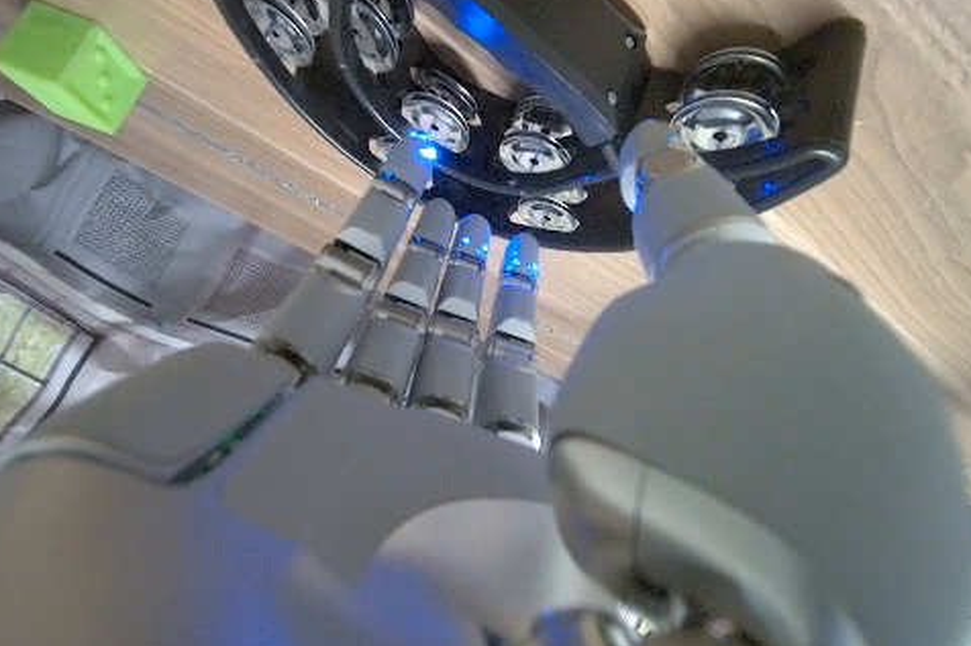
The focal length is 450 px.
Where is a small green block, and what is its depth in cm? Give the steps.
Location: (56, 54)
Edge pixels: (43, 105), (101, 28)
Span in pixels = √((101 - 43)² + (105 - 28)²) = 96 px
Real span ≈ 7.1 cm
Depth = focal length · real span / span in pixels = 450 · 7.1 / 96 = 33.3 cm
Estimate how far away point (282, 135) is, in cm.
37.6
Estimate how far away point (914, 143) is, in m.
0.175
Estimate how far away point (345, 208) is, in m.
0.479
